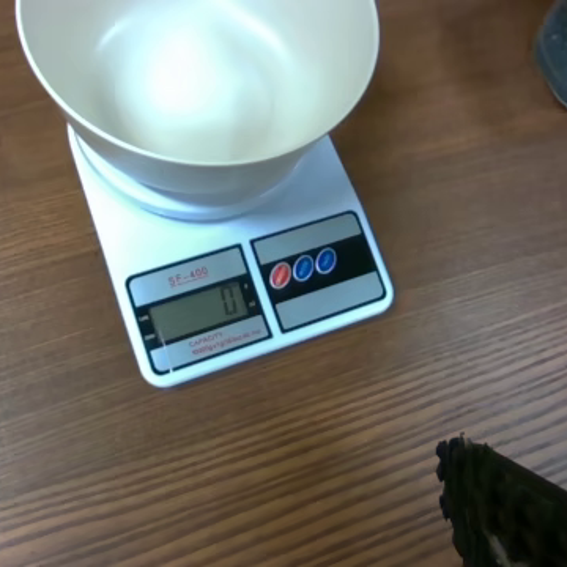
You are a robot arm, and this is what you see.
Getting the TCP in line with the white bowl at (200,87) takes 0.9 cm left and 4.5 cm up.
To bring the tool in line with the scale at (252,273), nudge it right.
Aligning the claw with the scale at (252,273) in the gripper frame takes 2.0 cm right and 4.8 cm down.
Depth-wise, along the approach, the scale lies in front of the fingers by 18.9 cm.
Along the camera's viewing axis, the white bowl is 29.4 cm out.
